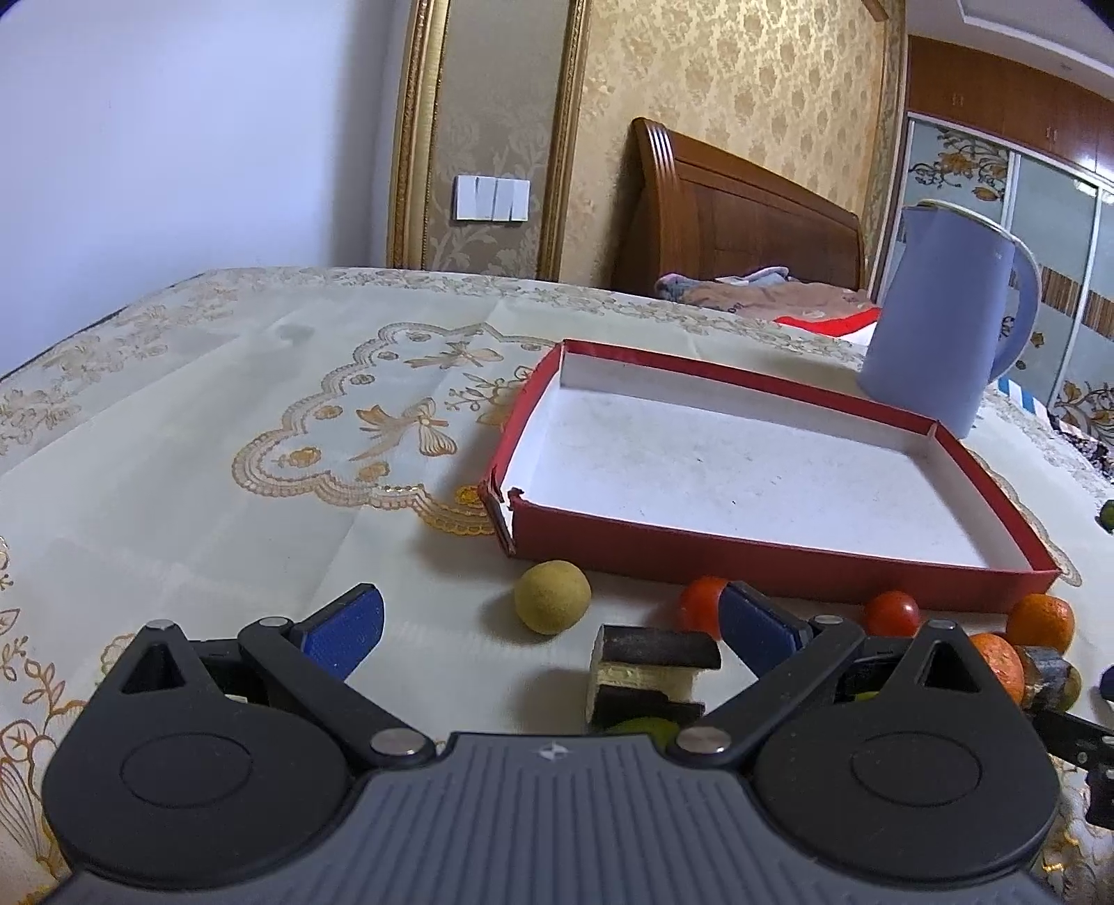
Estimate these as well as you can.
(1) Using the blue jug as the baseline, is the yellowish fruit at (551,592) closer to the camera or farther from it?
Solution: Closer.
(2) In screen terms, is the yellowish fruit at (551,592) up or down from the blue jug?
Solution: Down.
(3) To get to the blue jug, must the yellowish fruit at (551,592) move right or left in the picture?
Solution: Right.
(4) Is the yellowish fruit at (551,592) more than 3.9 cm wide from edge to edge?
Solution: No.
